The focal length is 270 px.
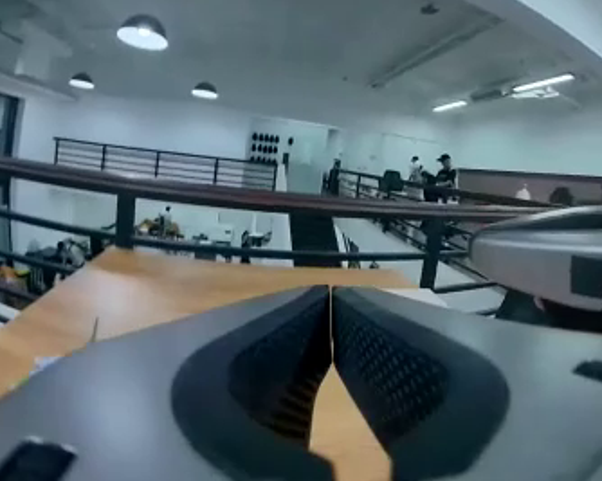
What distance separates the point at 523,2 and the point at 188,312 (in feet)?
6.401

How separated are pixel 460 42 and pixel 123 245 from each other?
4627mm

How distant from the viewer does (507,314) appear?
0.718 m

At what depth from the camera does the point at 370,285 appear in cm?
85.4

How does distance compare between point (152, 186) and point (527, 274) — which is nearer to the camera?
point (527, 274)

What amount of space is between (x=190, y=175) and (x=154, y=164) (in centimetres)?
95.4

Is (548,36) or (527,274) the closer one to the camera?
(527,274)

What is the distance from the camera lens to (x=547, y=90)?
2909 millimetres

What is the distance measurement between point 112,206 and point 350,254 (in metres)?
7.456

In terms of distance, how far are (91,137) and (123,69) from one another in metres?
1.877

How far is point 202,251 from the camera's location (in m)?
1.014

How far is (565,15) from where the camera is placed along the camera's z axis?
2.670ft

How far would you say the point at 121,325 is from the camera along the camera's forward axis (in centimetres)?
52.5

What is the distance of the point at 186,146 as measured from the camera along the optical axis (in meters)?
6.038

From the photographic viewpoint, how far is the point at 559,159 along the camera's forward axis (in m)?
3.546

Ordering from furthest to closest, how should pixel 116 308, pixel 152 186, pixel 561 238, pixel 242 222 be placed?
pixel 242 222
pixel 152 186
pixel 116 308
pixel 561 238

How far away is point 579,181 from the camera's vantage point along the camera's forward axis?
3.247 metres

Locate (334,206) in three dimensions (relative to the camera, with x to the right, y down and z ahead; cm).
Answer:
(12.4, -12.5, 101.7)

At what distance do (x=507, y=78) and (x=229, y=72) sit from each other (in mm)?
5898

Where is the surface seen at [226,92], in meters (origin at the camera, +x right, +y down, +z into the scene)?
(-1.730, -3.133, 5.302)

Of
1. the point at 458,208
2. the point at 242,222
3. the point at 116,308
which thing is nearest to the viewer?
the point at 116,308

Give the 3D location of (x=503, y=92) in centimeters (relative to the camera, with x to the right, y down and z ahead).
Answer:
(354.2, -235.9, 346.6)

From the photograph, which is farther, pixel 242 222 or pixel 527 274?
pixel 242 222
